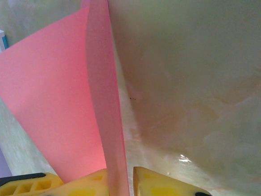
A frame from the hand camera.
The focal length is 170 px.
How far is the paper located at 64,102 from me, looking through this camera?
A. 12.1 centimetres
B. 26.7 centimetres
C. 2.5 centimetres
D. 5.5 centimetres
A.
up or down in the cam view to aim at the paper located at 64,102
A. down
B. up
B.
How far should you strafe to line up with the paper located at 64,102?
A. right by 4.0 centimetres
B. left by 4.0 centimetres
B.
